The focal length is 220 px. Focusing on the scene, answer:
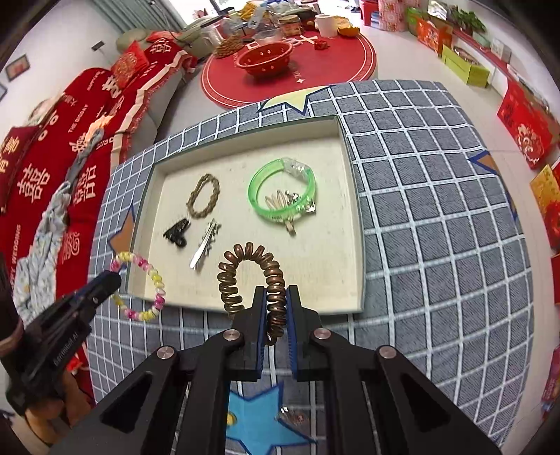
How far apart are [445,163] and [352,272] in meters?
0.180

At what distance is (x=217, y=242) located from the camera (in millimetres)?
246

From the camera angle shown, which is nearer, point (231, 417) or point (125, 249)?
point (231, 417)

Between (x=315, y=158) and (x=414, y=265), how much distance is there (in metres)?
0.162

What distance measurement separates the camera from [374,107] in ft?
0.778

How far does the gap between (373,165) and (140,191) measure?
386mm

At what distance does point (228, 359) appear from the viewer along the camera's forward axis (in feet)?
0.218

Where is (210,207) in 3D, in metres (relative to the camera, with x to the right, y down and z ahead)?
(-0.079, -0.039, 0.259)

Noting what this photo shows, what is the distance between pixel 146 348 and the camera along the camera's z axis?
0.241 meters

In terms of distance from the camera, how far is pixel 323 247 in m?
0.207

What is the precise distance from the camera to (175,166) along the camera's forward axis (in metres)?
0.303

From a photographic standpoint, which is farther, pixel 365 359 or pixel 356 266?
pixel 356 266

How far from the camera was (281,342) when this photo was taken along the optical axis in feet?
0.635

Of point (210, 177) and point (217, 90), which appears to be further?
point (217, 90)

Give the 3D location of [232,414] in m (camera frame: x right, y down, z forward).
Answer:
(-0.047, 0.197, 0.180)

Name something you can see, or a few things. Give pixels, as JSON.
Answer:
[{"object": "bronze coil tie", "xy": [244, 255]}]

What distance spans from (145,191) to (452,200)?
0.411 metres

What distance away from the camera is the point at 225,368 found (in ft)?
0.201
